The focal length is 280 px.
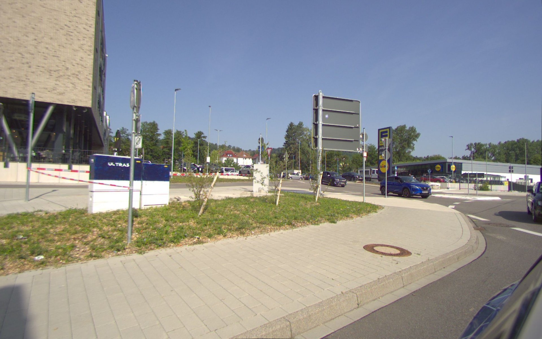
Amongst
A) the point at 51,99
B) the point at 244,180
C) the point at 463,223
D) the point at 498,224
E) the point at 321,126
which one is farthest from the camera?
the point at 244,180

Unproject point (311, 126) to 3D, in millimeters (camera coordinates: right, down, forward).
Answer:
(2442, -2130, 15447)

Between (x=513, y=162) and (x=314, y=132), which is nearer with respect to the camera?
(x=314, y=132)

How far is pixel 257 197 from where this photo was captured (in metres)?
11.0

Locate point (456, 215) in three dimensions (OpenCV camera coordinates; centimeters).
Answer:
(629, 159, 934)

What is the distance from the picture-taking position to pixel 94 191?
6.64 metres

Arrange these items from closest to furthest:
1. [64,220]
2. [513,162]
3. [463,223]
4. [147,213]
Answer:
[64,220] < [147,213] < [463,223] < [513,162]

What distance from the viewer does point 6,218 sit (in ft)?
18.4

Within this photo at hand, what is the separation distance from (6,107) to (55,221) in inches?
921

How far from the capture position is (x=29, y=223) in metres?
5.24

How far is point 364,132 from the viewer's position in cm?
1244

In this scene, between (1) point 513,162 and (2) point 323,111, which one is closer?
(2) point 323,111

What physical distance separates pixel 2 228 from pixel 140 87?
340cm

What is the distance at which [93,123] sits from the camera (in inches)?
1075

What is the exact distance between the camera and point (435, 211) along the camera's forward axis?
1018cm

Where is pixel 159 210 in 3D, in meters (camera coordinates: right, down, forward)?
(-2.75, 1.10, 7.18)

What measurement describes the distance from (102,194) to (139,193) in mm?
907

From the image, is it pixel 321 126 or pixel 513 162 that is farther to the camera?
pixel 513 162

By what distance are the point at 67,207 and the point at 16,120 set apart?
69.3 feet

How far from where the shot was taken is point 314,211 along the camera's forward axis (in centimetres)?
834

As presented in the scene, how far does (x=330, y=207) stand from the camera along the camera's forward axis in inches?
360

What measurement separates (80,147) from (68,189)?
29.1 m

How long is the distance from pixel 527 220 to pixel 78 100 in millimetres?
26074
